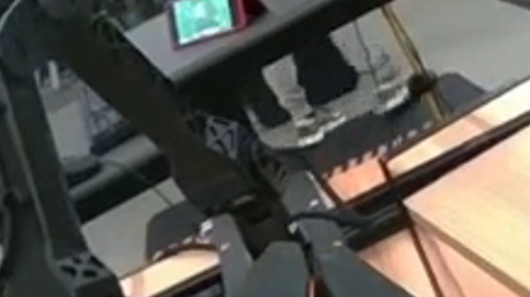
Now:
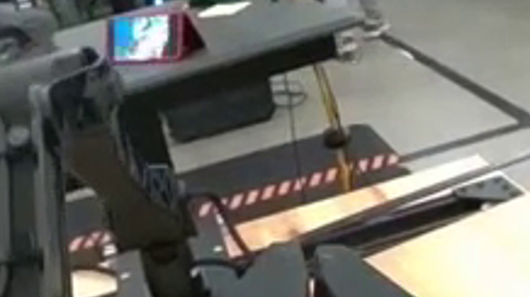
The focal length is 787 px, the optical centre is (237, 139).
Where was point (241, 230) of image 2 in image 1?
[334, 182]
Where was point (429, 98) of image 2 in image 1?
[516, 33]
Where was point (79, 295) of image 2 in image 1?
[183, 276]
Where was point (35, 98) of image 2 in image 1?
moved
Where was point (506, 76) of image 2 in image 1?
out of view
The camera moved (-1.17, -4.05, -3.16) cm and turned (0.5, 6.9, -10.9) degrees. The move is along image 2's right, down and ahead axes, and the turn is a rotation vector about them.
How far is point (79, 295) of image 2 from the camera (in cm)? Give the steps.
In image 1: (183, 276)
Lens distortion: small
With the camera's turn undone = (183, 276) rotated by (-0.5, -6.9, 10.9) degrees = (61, 263)
Parallax in y = 263 − 295 = -32 px
Pixels from centre = 263 − 139 = 124 px
Depth = (focal length × move down − pixels from centre × move ahead) ÷ parallax = (787 × (-4.05) − 124 × (-3.16)) ÷ (-32) = (-3187.35 − (-391.84)) ÷ (-32) = -2795.51 ÷ (-32) = 87.4 cm
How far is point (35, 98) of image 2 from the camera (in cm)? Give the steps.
In image 1: it moved, so can't triangulate
Depth by eye ≈ 44.0 cm
